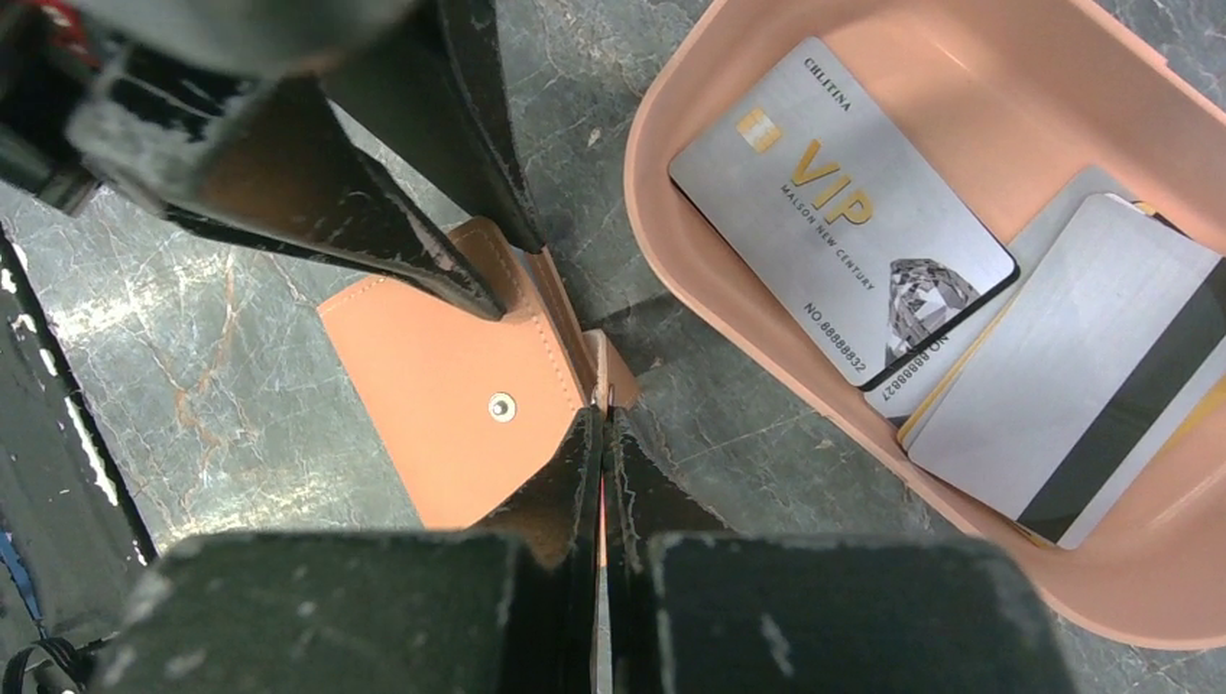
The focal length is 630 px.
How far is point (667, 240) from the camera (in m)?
0.171
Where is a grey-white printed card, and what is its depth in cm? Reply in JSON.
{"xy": [806, 180], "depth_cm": 17.6}
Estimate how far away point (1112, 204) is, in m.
0.162
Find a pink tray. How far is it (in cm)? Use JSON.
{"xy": [1024, 90], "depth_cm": 16.3}
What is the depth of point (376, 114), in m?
0.139
